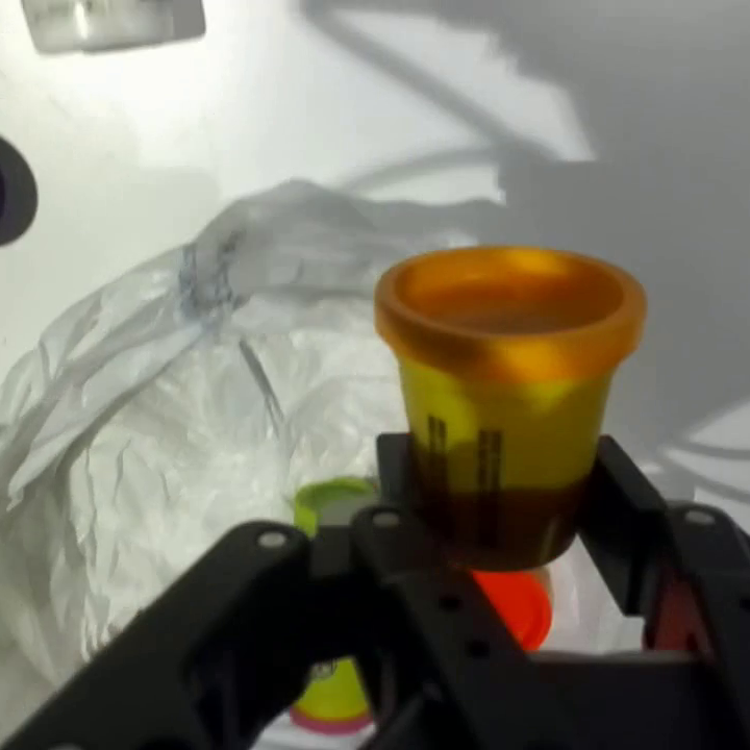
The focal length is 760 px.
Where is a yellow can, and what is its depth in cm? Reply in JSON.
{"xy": [513, 407], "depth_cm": 13.2}
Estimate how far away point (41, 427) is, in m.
0.270
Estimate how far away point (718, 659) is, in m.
0.088
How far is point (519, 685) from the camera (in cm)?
8.1
